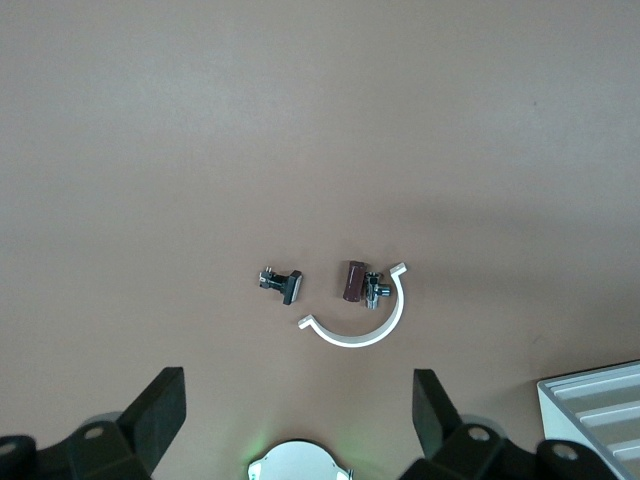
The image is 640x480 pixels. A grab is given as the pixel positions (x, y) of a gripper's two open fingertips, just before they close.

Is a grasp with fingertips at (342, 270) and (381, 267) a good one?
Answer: Yes

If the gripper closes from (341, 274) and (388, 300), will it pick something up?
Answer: Yes

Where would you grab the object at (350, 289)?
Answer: [[339, 295], [385, 276]]

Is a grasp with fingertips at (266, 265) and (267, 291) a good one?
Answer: Yes

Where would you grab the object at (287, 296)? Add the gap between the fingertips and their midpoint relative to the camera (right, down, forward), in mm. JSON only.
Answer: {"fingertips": [[281, 269], [281, 304]], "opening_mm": 62, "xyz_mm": [-68, 70, 636]}

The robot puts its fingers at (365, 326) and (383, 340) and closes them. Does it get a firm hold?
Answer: Yes

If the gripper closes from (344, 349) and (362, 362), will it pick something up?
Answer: No

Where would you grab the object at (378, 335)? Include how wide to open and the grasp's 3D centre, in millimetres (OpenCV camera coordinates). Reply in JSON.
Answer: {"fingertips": [[361, 327], [370, 347]], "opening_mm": 39, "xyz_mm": [73, 158, 658]}

